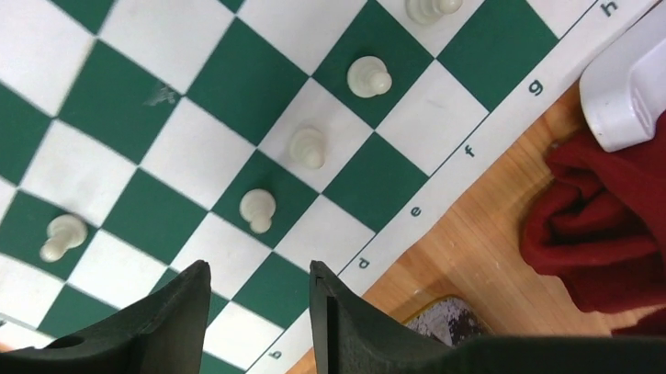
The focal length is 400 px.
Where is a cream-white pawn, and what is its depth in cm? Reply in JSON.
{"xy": [306, 142], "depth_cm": 16.5}
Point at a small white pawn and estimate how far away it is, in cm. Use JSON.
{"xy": [65, 230], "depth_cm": 17.5}
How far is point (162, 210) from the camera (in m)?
0.182
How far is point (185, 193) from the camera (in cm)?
17.9
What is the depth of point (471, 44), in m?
0.160
